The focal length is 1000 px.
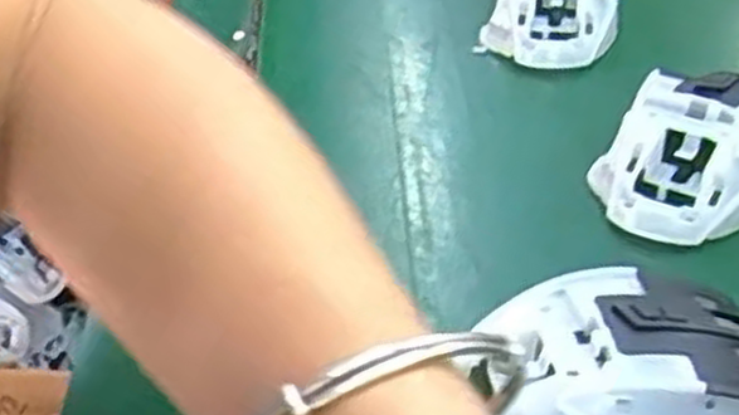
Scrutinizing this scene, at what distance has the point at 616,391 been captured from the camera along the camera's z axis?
0.306 meters

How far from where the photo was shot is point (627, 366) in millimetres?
309

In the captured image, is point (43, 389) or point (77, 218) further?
point (43, 389)

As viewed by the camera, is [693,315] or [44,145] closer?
[44,145]

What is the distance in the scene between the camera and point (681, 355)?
1.026 ft

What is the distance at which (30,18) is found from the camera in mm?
249

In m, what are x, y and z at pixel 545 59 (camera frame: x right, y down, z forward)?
(0.088, -0.075, 0.523)

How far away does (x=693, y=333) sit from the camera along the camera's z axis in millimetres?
320

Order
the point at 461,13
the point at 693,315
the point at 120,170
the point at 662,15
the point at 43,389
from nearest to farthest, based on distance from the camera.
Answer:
the point at 120,170
the point at 693,315
the point at 461,13
the point at 662,15
the point at 43,389

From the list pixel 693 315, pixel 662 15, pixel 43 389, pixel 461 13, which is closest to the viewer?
pixel 693 315

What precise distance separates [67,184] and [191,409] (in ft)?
0.203

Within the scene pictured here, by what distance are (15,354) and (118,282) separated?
66.6 cm

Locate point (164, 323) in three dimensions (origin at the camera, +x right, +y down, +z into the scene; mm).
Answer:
(-47, 27, 226)

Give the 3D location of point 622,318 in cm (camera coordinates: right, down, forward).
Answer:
(7.8, 3.5, 32.1)

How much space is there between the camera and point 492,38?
0.541 meters

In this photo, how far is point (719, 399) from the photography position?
0.307 m

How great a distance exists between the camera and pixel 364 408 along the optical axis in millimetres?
175

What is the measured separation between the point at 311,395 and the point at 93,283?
0.295ft

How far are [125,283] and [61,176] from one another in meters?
0.031

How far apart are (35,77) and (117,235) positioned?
0.154 feet

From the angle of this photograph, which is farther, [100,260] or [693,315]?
[693,315]

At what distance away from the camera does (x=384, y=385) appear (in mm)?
178

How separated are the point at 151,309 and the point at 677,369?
164mm
